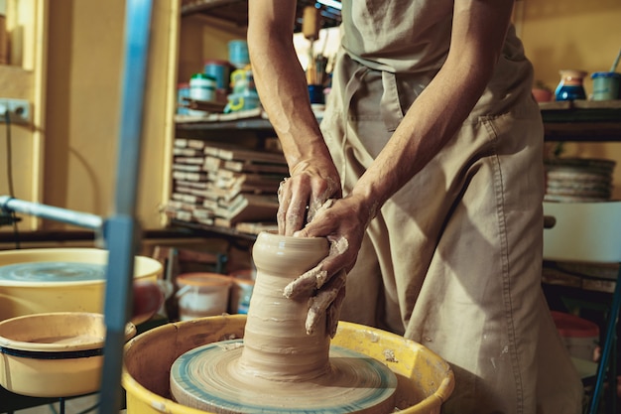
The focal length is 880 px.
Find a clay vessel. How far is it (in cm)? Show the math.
Pixel: (282, 314)
Edges: (282, 379), (284, 236)
Size in pixels = sqrt((284 - 282)^2 + (379 - 236)^2) = 143 px
Actual size: about 16.0 cm
Distance from the camera = focal length * actual size / size in pixels = 880 * 16.0 / 143 = 98.5 cm
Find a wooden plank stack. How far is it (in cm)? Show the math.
Pixel: (224, 184)
Edges: (173, 179), (277, 189)
Size in pixels = sqrt((277 - 173)^2 + (189 - 179)^2) = 104 px
Actual size: about 32.0 cm
Distance from the camera = focal length * actual size / size in pixels = 880 * 32.0 / 104 = 270.8 cm
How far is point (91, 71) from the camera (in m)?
2.64
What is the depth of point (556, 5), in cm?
342.6
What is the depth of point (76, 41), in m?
2.59
